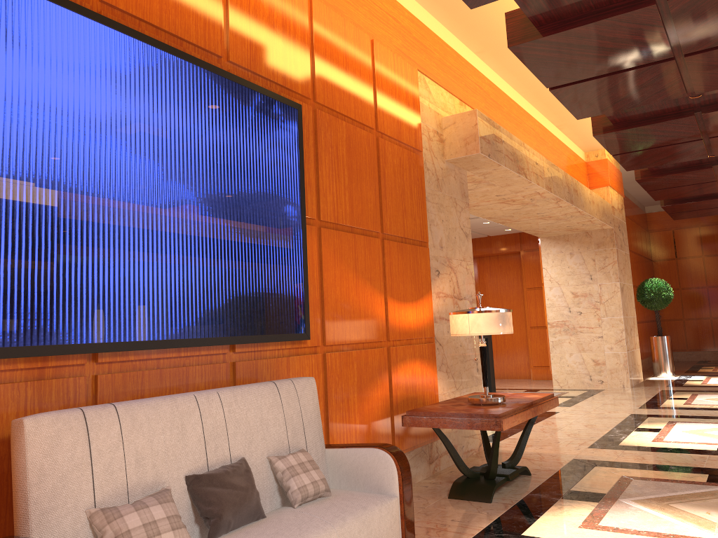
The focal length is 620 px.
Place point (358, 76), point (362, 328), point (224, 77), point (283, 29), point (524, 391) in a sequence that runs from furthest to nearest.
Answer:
1. point (524, 391)
2. point (358, 76)
3. point (362, 328)
4. point (283, 29)
5. point (224, 77)

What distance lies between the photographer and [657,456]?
5250 mm

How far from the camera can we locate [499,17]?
6164mm

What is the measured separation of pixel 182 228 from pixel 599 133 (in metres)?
5.69

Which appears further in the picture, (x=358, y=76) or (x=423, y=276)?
(x=423, y=276)

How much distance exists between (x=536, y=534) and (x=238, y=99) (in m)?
2.92

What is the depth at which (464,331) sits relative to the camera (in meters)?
4.37

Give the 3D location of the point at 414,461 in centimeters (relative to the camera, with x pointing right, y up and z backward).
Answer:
(42, -167, -475)

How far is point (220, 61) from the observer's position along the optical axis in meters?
3.42

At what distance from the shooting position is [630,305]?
11.4m

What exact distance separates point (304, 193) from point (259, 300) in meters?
0.78

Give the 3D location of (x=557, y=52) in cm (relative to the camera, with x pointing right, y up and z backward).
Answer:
(157, 152, -492)

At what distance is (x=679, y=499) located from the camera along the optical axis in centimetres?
399

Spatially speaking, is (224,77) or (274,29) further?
(274,29)

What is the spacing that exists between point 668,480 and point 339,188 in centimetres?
314

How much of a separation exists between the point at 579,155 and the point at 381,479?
29.7ft

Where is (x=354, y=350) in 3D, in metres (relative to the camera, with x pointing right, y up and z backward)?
(-0.03, -0.72, -4.18)

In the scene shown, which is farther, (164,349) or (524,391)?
(524,391)

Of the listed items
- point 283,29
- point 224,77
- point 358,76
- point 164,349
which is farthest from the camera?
point 358,76

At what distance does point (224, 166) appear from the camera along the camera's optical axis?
324 centimetres

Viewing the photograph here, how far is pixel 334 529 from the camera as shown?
8.47 feet

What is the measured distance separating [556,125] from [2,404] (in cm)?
892

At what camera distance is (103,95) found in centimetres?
267
